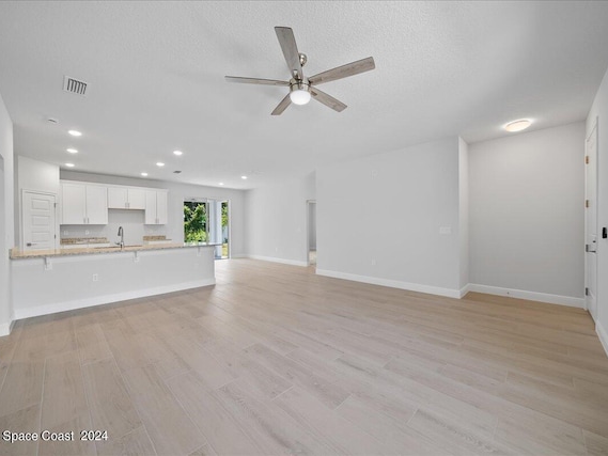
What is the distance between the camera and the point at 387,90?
2.72 meters

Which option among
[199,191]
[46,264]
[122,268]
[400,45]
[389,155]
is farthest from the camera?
[199,191]

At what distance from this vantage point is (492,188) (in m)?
4.45

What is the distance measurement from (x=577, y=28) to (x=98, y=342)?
198 inches

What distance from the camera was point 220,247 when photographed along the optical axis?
32.7ft

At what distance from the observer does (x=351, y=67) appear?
1.96 metres

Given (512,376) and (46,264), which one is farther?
(46,264)

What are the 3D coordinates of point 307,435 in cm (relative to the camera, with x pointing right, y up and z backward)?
(2, -121, -150)

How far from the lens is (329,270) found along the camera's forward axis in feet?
20.4

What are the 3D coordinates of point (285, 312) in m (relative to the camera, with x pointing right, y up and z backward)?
(-0.26, -1.19, -3.64)

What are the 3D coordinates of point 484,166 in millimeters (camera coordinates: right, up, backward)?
(3142, 1082, -4526)

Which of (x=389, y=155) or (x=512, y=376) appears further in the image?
(x=389, y=155)

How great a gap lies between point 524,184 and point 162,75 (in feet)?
17.1

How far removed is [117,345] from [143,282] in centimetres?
208

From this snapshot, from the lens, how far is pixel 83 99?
2.87 metres

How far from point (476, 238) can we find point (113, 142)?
21.3ft

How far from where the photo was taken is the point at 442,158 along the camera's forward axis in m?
4.37

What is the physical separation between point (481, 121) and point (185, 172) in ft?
20.8

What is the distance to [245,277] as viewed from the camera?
245 inches

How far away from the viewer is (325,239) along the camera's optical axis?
248 inches

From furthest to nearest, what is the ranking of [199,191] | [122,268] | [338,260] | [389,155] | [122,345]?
[199,191] → [338,260] → [389,155] → [122,268] → [122,345]

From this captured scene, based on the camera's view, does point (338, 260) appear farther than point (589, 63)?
Yes

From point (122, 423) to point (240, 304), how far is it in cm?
241
